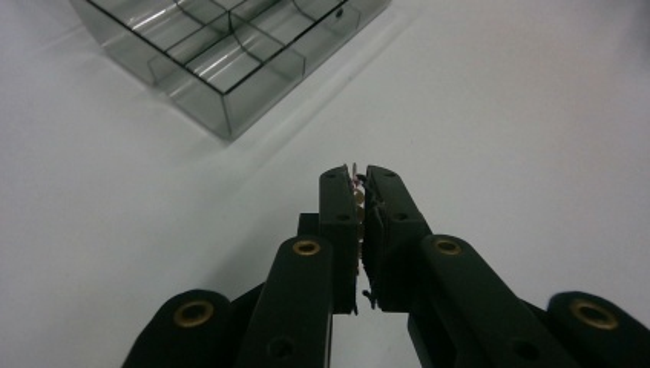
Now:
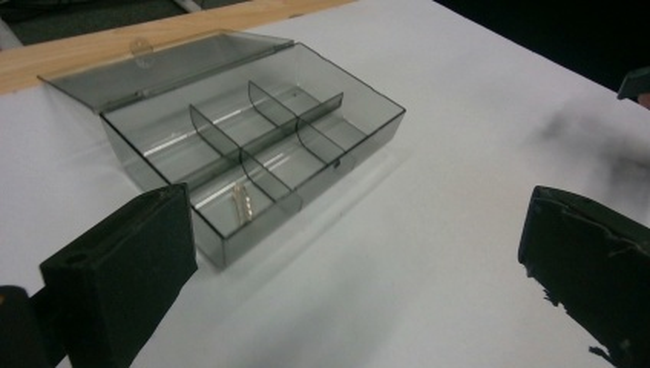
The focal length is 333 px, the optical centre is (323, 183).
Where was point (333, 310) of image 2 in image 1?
[351, 170]
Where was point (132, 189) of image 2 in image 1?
[119, 73]
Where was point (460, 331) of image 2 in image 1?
[486, 181]
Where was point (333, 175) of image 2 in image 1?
[336, 35]
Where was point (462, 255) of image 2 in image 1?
[485, 109]
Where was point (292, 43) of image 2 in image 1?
out of view
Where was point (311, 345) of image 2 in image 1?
hidden
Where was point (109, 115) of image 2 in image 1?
out of view
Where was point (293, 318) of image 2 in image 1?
[310, 180]
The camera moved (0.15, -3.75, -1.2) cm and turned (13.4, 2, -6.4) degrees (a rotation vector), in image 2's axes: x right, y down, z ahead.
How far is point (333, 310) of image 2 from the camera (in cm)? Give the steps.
Same point in image 1: (351, 170)
Lens distortion: small
Without the rotation = (351, 170) rotated by (-13.4, -2, 6.4) degrees = (337, 251)
Disparity in y = 251 − 310 = -59 px
Pixels from centre = 251 − 183 = 68 px
Depth = (focal length × move down − pixels from centre × move ahead) / disparity = (333 × (-3.75) − 68 × (-1.2)) / (-59) = (-1248.75 − (-81.6)) / (-59) = -1167.15 / (-59) = 19.8 cm
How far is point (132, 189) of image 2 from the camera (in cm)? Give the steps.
Same point in image 1: (119, 73)
Lens distortion: small
Without the rotation = (119, 73) rotated by (-13.4, -2, 6.4) degrees = (123, 132)
Disparity in y = 132 − 189 = -57 px
Pixels from centre = 132 − 183 = -51 px
Depth = (focal length × move down − pixels from centre × move ahead) / disparity = (333 × (-3.75) − (-51) × (-1.2)) / (-57) = (-1248.75 − 61.2) / (-57) = -1309.95 / (-57) = 23.0 cm
